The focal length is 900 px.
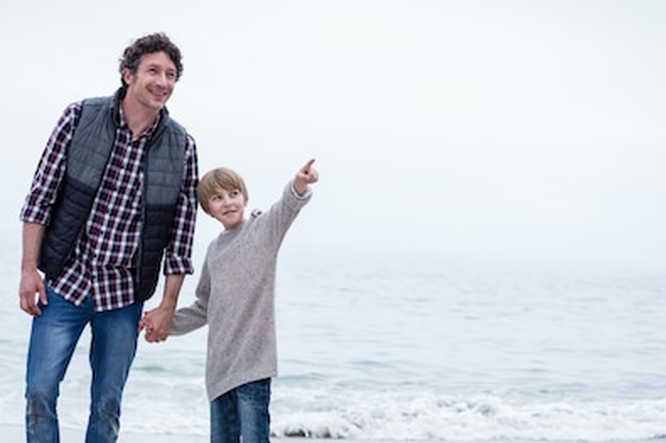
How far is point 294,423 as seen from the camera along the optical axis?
6.88m

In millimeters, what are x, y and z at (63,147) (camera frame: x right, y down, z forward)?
(-1040, -286, 3458)

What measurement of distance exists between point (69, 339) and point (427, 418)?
4695 millimetres

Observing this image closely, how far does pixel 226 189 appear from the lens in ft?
11.9

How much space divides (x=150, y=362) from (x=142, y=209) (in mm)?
7768

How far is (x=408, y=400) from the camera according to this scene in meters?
9.50

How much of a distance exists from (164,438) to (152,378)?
361cm

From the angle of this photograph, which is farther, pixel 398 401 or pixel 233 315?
pixel 398 401

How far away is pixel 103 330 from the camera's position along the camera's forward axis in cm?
347

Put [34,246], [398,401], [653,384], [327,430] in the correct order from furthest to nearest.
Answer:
[653,384] > [398,401] > [327,430] > [34,246]

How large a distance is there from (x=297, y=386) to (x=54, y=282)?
23.8ft

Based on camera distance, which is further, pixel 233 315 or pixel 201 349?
pixel 201 349

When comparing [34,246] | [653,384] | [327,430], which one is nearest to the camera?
[34,246]

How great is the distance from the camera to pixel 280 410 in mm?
8415

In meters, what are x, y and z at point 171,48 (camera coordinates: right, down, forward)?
(-0.64, -0.68, 3.57)

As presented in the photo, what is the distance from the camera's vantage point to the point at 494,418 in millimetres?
7941

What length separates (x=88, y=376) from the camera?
9273 millimetres

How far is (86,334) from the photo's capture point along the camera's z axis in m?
14.6

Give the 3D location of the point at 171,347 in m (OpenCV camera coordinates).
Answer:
(-2.21, 1.72, 12.14)

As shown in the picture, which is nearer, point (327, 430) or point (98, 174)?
point (98, 174)

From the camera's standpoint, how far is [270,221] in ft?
11.4

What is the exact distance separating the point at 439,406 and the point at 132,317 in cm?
546

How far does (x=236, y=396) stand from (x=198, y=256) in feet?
127
